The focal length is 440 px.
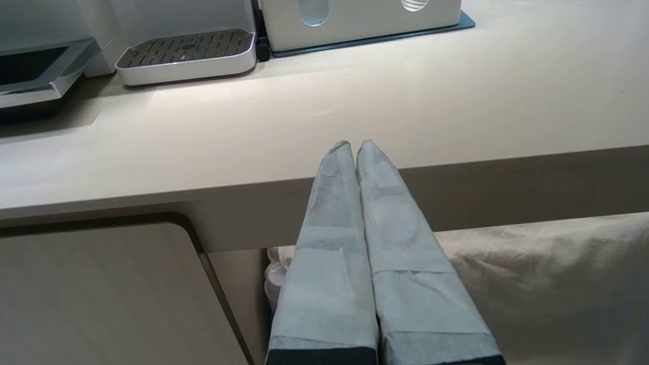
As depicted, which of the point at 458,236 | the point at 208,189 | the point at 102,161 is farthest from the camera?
the point at 458,236

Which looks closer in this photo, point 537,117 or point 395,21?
point 537,117

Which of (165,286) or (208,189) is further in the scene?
(165,286)

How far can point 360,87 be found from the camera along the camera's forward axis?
52.7 cm

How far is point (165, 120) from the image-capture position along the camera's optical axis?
51.6 cm

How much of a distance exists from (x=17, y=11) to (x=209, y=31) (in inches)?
9.56

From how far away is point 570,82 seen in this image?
0.491m

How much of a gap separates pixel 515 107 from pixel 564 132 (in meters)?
0.058

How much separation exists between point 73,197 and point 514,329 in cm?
69.3

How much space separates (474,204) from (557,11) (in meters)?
0.389

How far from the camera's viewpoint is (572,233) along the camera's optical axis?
2.325 feet

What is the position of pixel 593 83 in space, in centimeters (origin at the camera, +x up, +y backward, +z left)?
(11.0, -48.4, -29.7)

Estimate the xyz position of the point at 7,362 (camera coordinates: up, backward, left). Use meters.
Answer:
(-0.261, -0.617, 0.460)

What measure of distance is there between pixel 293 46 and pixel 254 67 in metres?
0.065

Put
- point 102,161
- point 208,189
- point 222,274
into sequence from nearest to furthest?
point 208,189, point 102,161, point 222,274

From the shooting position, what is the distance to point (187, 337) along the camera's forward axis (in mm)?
581

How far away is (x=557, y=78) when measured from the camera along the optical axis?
0.501 m

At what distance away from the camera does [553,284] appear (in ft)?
2.317

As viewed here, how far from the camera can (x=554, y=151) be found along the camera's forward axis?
15.84 inches

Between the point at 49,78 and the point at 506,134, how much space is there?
0.510 m

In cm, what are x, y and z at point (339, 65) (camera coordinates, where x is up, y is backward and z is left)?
(15.4, -57.6, -1.9)

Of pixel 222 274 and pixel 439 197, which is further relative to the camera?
pixel 222 274

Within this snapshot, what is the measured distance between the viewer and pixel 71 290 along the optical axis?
505 millimetres
